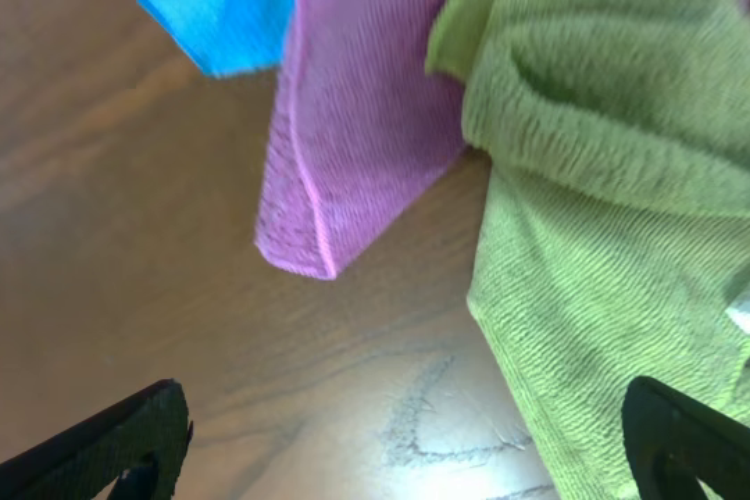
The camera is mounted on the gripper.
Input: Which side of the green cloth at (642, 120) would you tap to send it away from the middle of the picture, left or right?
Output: Left
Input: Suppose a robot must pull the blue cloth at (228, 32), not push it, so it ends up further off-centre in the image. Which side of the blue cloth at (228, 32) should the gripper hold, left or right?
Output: Left
